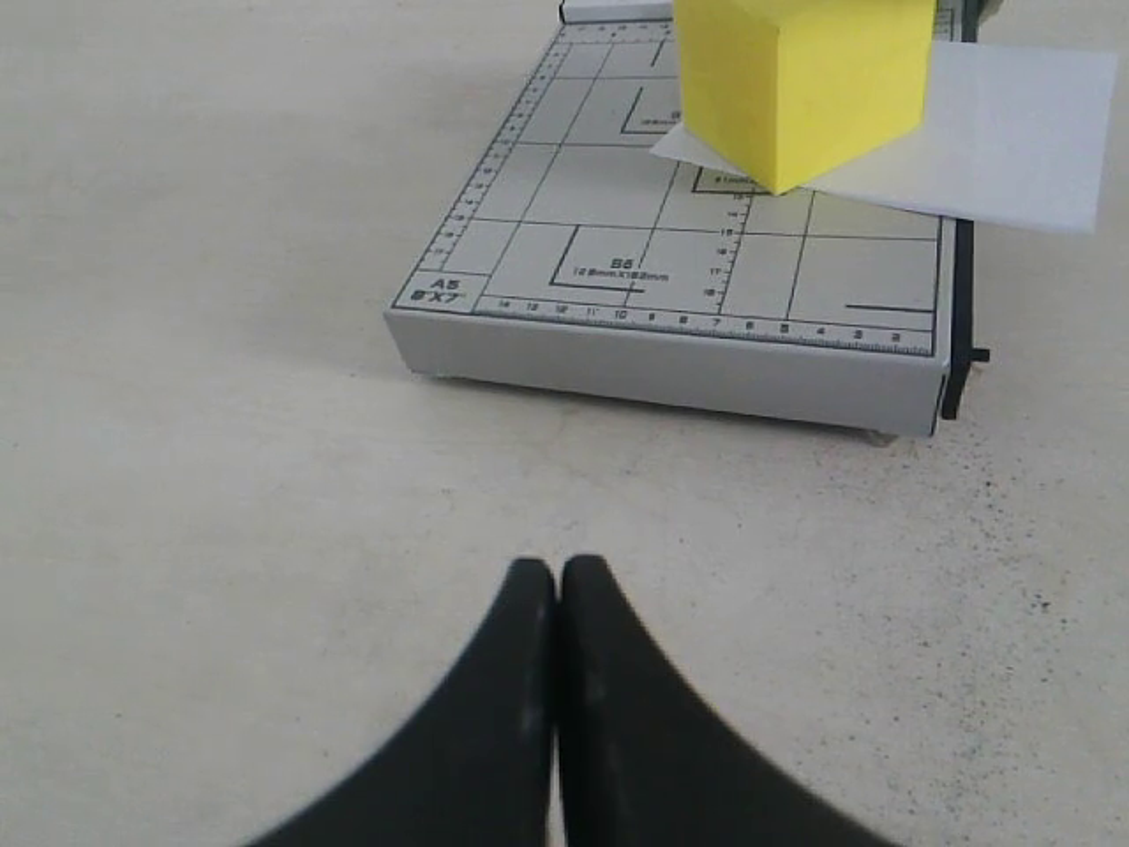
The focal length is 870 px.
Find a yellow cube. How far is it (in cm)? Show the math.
Location: (798, 87)
Edges: (681, 97), (925, 97)
Size in pixels = 925 - 681 = 244 px
Physical size ≈ 8.3 cm
Distance = focal length * physical size / size in pixels = 870 * 8.3 / 244 = 29.6 cm
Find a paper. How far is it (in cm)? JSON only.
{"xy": [1006, 150], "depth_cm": 29.4}
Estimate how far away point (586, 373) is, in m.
0.287
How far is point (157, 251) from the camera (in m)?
0.425
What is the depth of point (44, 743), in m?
0.253
